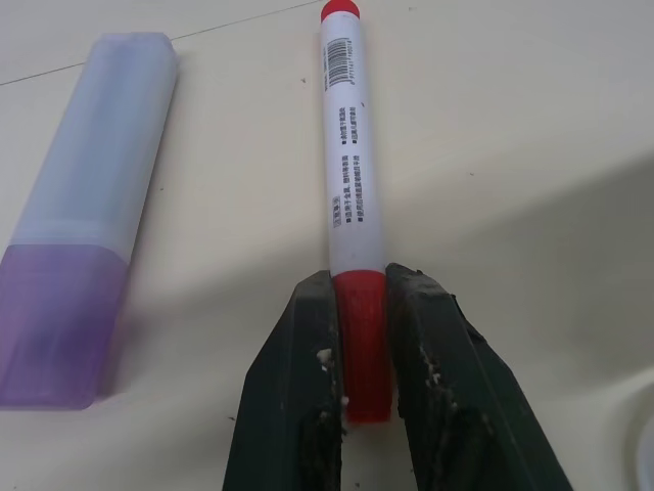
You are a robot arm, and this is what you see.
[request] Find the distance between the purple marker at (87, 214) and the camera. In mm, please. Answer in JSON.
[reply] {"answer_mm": 101}
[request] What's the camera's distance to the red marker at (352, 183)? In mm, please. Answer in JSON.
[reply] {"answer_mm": 108}
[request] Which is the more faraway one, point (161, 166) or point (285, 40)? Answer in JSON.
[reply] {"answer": "point (285, 40)"}
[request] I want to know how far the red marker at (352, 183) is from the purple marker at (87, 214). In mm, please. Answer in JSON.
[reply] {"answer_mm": 68}
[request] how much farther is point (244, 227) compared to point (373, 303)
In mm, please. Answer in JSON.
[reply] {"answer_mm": 25}
